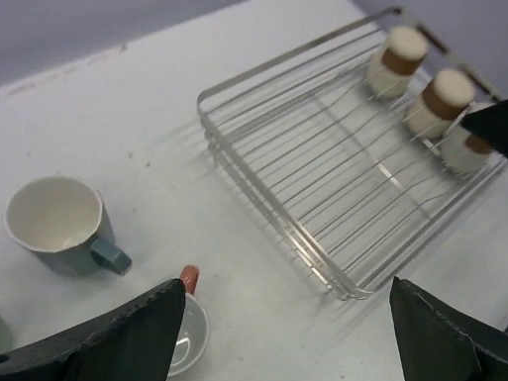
Measured across, the mug at (55, 217) comes to 0.080 m.
The estimated distance from the mug at (55, 217) to the rack at (322, 153) is 0.364 m.
The longest measurement of the mug at (55, 217) is around 0.123 m.
